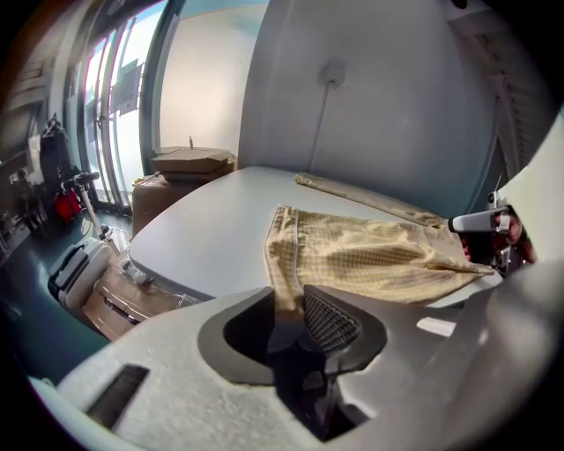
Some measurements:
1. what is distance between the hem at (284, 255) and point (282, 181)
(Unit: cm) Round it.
32cm
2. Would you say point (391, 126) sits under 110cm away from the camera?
Yes
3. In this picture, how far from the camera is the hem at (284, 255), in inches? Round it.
6in
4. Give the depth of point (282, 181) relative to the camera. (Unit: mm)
410mm
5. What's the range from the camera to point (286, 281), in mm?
122mm
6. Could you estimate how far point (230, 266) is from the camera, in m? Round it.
0.12m
